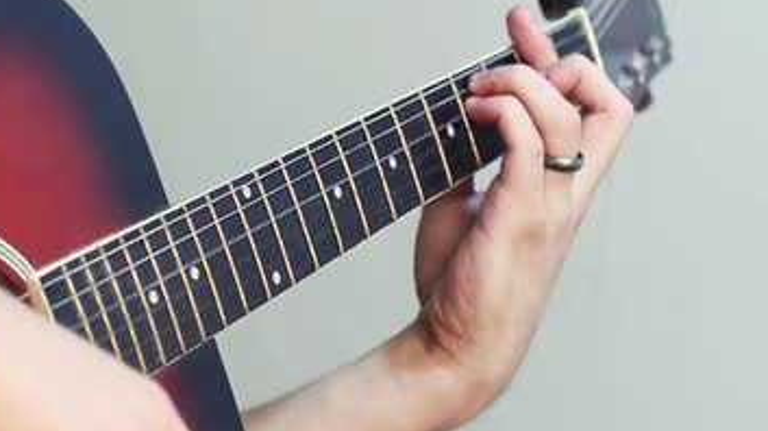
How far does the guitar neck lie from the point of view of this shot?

1.108 metres

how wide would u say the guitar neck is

0.055 metres

